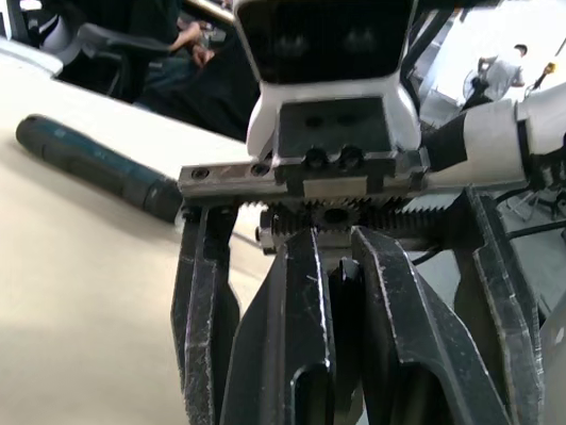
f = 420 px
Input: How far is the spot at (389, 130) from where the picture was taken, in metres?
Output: About 0.113 metres
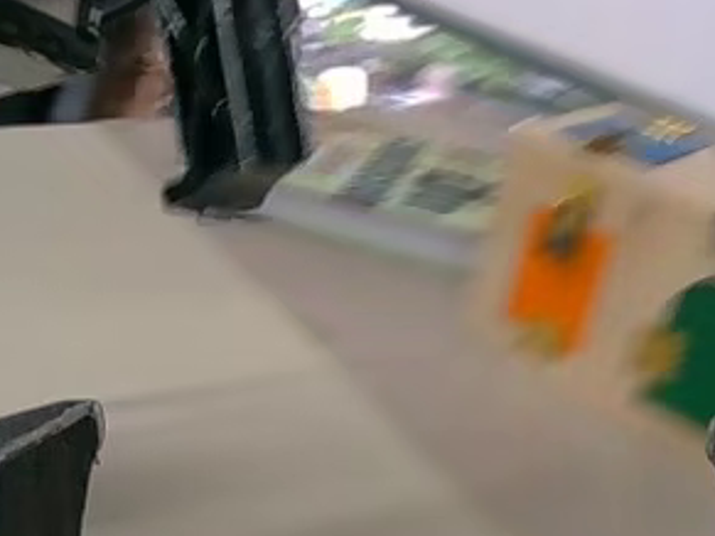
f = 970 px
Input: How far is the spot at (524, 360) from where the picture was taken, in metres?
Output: About 0.534 metres
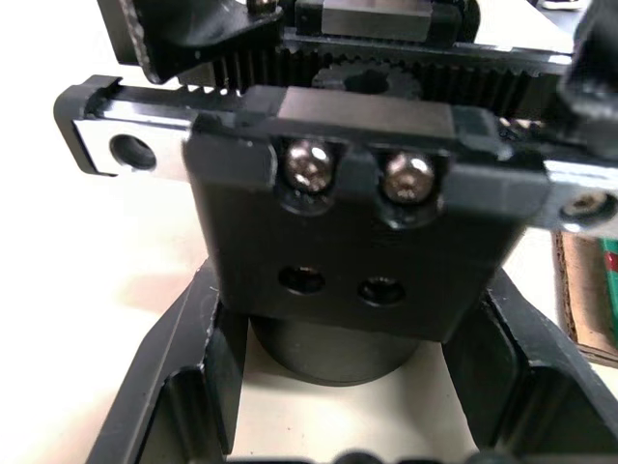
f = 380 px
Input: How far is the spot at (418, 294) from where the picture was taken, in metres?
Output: About 0.049 metres
